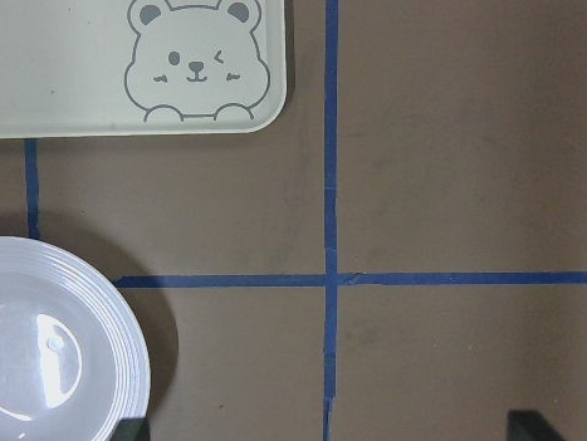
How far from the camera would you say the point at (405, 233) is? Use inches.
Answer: It's about 19.0 inches away.
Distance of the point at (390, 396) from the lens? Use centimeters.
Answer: Roughly 50.0 centimeters.
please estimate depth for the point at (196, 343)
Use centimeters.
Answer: The point at (196, 343) sits about 49.1 centimeters away.
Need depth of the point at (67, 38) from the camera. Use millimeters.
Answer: It's about 457 millimeters away.
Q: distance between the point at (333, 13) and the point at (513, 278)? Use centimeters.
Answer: The distance is about 26.4 centimeters.
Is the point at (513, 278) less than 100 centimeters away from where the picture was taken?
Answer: Yes
